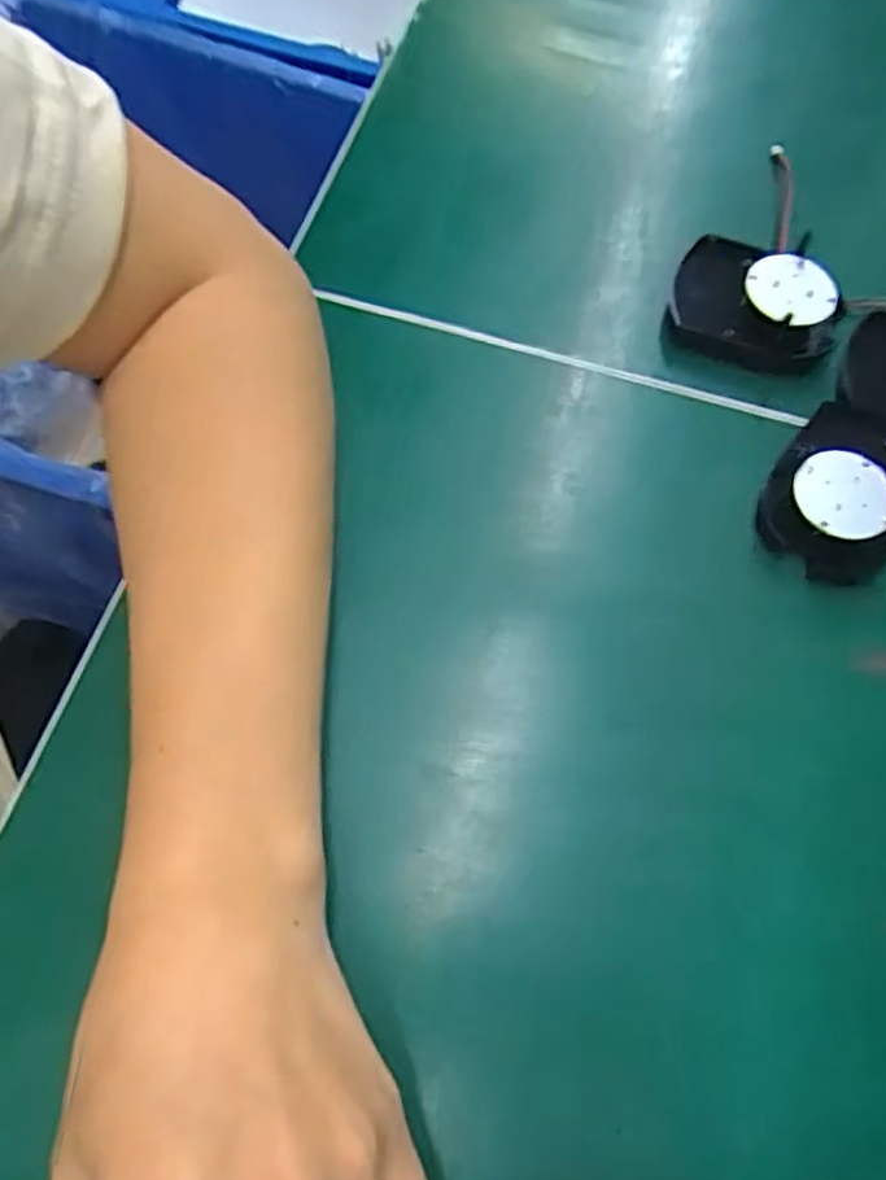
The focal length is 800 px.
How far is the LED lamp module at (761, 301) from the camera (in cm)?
35.6
